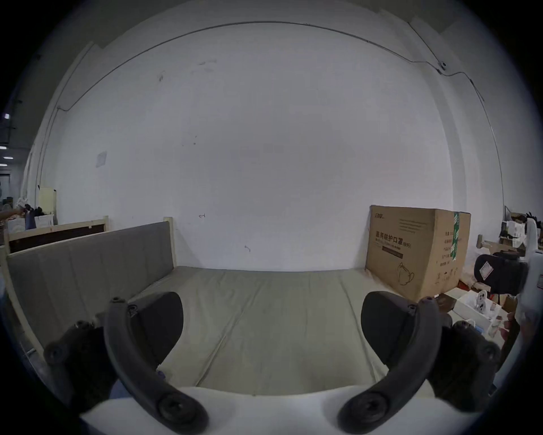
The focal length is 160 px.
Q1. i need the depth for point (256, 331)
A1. About 50.7 cm.

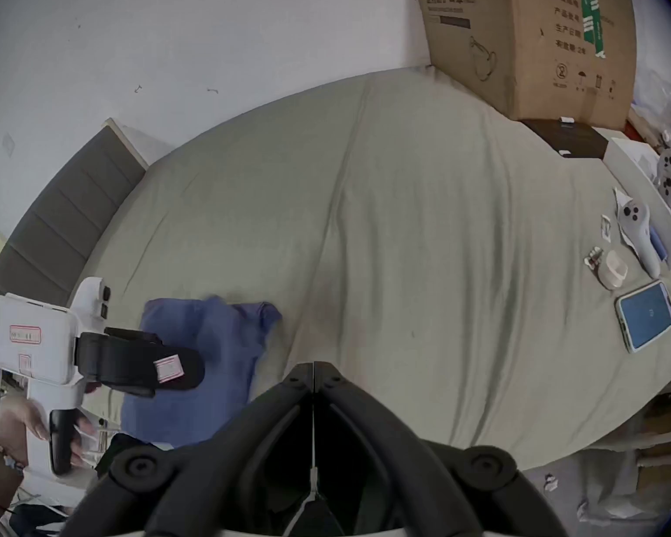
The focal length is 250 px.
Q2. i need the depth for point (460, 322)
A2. About 24.2 cm.

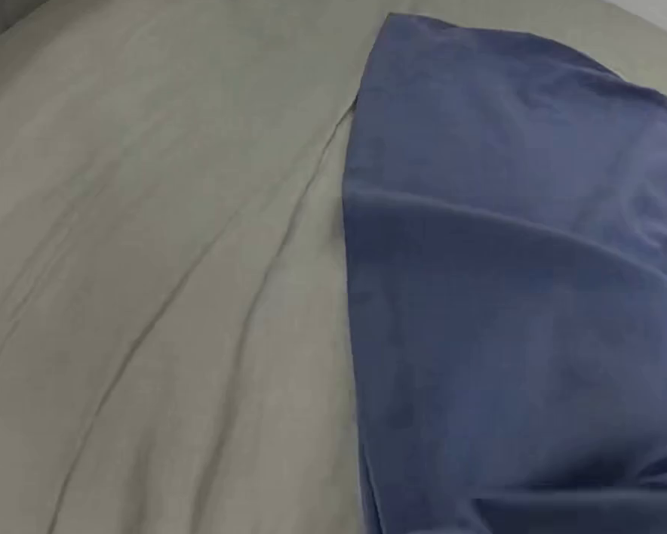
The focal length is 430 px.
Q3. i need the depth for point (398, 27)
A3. About 37.6 cm.

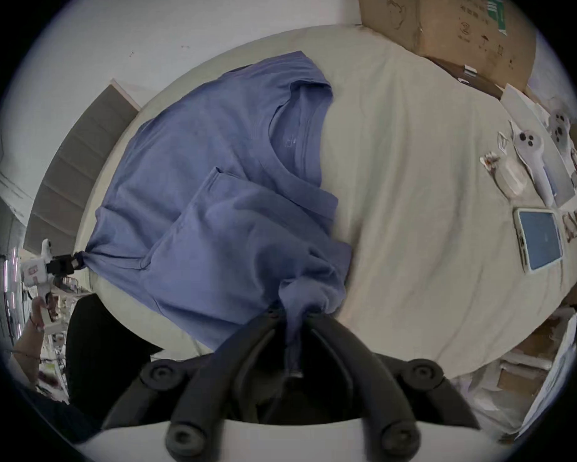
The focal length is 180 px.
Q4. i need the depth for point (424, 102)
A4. About 15.4 cm.

